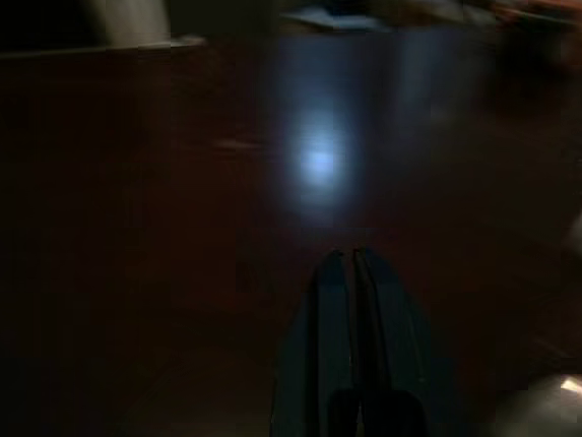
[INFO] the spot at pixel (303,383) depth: 72 millimeters
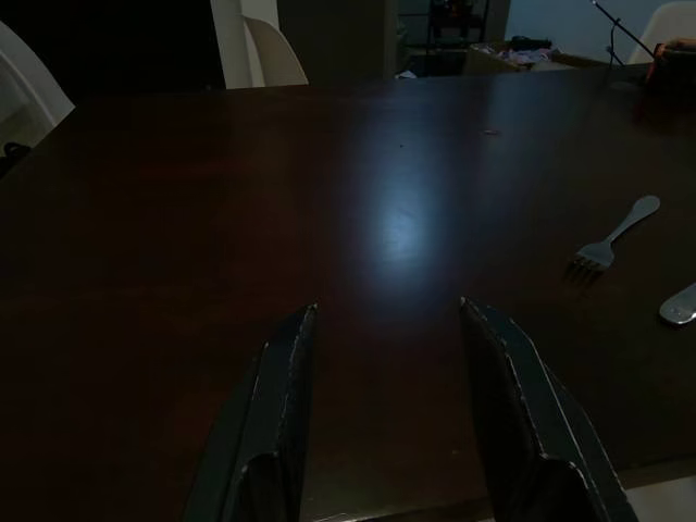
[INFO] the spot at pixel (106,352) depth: 280 millimeters
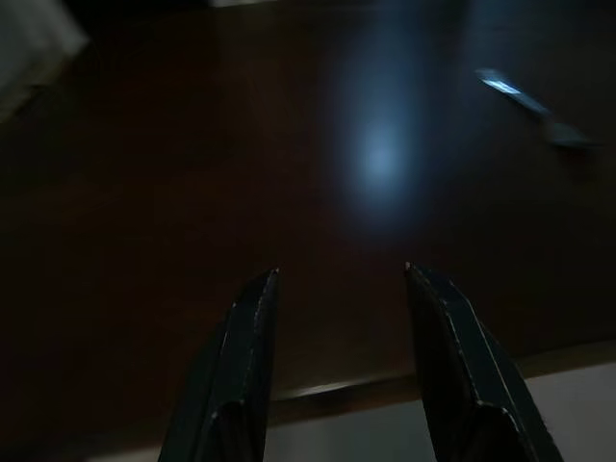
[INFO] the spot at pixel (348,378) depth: 189 millimeters
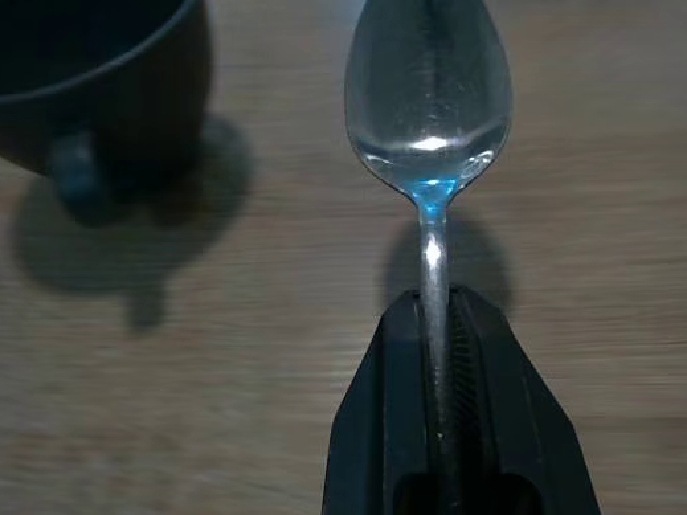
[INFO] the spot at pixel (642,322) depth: 155 millimeters
